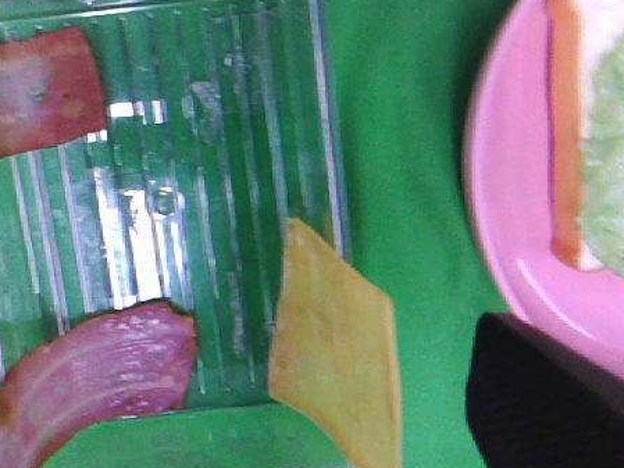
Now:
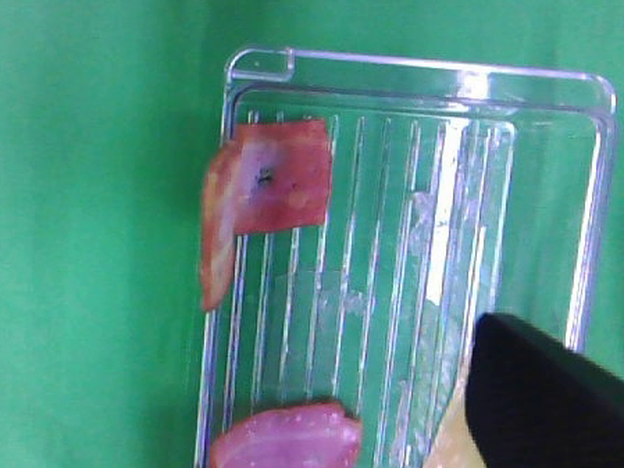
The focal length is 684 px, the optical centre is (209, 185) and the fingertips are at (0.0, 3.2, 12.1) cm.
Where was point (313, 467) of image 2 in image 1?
[152, 365]
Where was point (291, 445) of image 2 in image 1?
[125, 346]
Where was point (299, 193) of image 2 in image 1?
[72, 103]
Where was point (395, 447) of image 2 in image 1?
[237, 336]
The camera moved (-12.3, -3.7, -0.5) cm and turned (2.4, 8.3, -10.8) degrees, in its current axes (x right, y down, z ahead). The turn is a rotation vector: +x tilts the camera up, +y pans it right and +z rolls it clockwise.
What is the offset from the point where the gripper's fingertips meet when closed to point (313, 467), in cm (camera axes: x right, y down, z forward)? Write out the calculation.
Match in image 1: (152, 365)
Lens distortion: small
Without the rotation = (152, 365) rotated by (-2.4, -8.3, 10.8) degrees = (12, 377)
Disparity in x = 12 - 313 = -301 px
Pixels from centre = 12 - 209 = -197 px
Depth = (focal length * move right - pixels from centre * move ahead) / disparity = (684 * (-12.3) - (-197) * (-0.5)) / (-301) = (-8413.2 - 98.5) / (-301) = -8511.7 / (-301) = 28.3 cm
Right of the camera = (x - centre x) * depth / focal length = (313 - 209) * 28.3 / 684 = 4.3 cm
Down from the camera = (y - centre y) * depth / focal length = (467 - 185) * 28.3 / 684 = 11.7 cm
Offset = (right, down, depth) - fingertips = (4.3, 11.7, 28.3) - (0.0, 3.2, 12.1) = (4.3, 8.5, 16.2) cm
Is that point where the fingertips would close? no
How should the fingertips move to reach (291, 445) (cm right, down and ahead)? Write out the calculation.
Match in image 1: (125, 346)
Lens distortion: small
Without the rotation = (125, 346) rotated by (-2.4, -8.3, 10.8) degrees = (-12, 353)
Disparity in x = -12 - 291 = -303 px
Pixels from centre = -12 - 209 = -221 px
Depth = (focal length * move right - pixels from centre * move ahead) / disparity = (684 * (-12.3) - (-221) * (-0.5)) / (-303) = (-8413.2 - 110.5) / (-303) = -8523.7 / (-303) = 28.1 cm
Right of the camera = (x - centre x) * depth / focal length = (291 - 209) * 28.1 / 684 = 3.4 cm
Down from the camera = (y - centre y) * depth / focal length = (445 - 185) * 28.1 / 684 = 10.7 cm
Offset = (right, down, depth) - fingertips = (3.4, 10.7, 28.1) - (0.0, 3.2, 12.1) = (3.4, 7.5, 16.0) cm
Is that point where the fingertips would close? no
